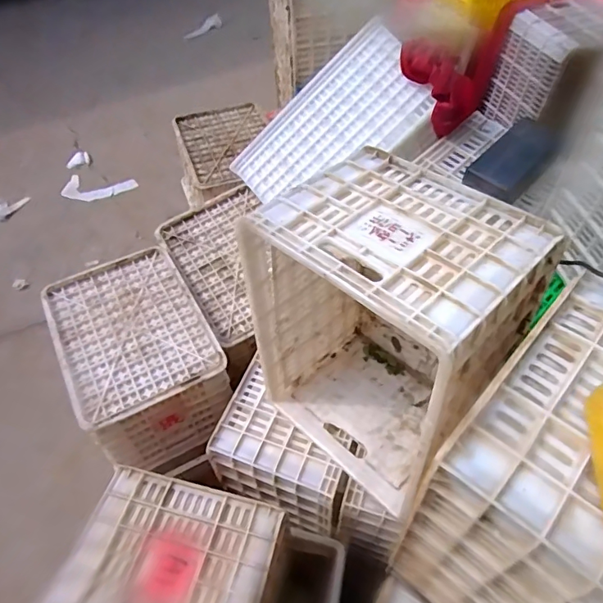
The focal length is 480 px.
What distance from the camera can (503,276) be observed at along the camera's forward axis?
597 mm

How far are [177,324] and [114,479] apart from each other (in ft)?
1.232

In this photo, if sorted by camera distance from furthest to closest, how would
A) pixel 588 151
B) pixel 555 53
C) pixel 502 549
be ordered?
pixel 555 53
pixel 588 151
pixel 502 549

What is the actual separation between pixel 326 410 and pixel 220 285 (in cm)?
45.9

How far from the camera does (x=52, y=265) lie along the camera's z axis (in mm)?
2019

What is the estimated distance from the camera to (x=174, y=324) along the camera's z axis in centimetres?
116.5

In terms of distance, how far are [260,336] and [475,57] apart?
4.009 feet

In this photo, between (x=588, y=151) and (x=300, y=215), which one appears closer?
(x=300, y=215)

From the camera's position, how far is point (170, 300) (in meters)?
1.211

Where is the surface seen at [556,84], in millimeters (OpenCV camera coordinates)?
(687, -584, 1294)

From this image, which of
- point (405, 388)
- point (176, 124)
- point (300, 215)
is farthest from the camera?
point (176, 124)

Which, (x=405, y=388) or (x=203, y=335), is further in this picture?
(x=203, y=335)

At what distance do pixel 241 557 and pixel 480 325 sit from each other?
622 mm

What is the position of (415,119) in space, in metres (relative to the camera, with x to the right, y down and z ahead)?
(0.265, -0.422, 1.113)

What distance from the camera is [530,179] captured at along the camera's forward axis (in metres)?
0.992

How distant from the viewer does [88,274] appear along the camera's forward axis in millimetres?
1260

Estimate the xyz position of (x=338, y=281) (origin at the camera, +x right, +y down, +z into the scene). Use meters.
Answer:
(0.046, -0.025, 0.596)

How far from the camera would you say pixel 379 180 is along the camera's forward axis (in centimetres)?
75.5

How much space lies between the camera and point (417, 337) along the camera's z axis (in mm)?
531

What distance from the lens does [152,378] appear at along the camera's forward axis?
1070mm

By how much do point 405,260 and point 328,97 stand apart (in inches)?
28.41

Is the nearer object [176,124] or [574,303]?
[574,303]

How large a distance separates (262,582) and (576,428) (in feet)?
2.080
